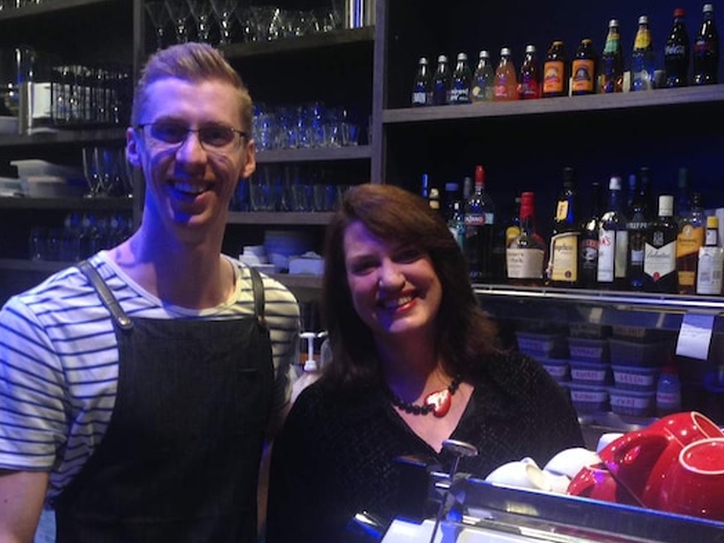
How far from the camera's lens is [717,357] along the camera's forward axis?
224 cm

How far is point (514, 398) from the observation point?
1.37m

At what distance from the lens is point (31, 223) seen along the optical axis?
4.01 meters

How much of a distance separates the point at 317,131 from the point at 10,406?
1730mm

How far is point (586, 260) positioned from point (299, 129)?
1024 mm

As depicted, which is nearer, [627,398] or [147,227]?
[147,227]

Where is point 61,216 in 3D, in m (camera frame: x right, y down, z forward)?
(-1.22, -0.22, 3.80)

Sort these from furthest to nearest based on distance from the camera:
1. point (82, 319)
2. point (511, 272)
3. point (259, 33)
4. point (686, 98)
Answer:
point (259, 33)
point (511, 272)
point (686, 98)
point (82, 319)

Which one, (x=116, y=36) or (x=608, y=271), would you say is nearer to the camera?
(x=608, y=271)

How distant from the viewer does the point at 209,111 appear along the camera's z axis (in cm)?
126

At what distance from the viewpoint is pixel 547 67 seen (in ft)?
7.25

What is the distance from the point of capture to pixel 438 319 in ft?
4.71

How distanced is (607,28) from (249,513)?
167cm

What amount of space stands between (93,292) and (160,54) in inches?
13.9

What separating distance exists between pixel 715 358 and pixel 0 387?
1746mm

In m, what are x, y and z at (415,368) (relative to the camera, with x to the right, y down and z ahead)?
(0.08, 0.15, 1.39)

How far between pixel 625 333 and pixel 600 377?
129mm

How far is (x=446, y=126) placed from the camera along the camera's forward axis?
2.46 meters

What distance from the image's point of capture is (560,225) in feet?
7.73

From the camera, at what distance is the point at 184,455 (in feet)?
4.20

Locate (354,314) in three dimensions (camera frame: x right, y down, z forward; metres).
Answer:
(-0.01, 0.07, 1.43)

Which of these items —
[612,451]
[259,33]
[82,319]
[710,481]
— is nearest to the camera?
[710,481]

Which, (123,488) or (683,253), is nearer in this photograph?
(123,488)
